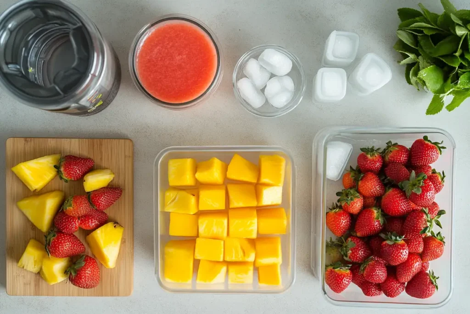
[request] Is the width of the clear plastic container at (x=330, y=197) above 70 millimeters?
[reply] Yes
[request] Planning a pinch grasp: is the fresh strawberry at (x=63, y=244) narrower than the 50 millimeters finger gap?
[reply] Yes
[request] For my lab report, what is the width of the yellow pineapple wedge at (x=37, y=171)?
[reply] 32 millimeters
[request] How wide should I open the fingers to get around the mango cube at (x=179, y=260)?
[reply] 31 millimeters
[request] The glass bowl at (x=293, y=74): how wide?
[reply] 80 millimeters
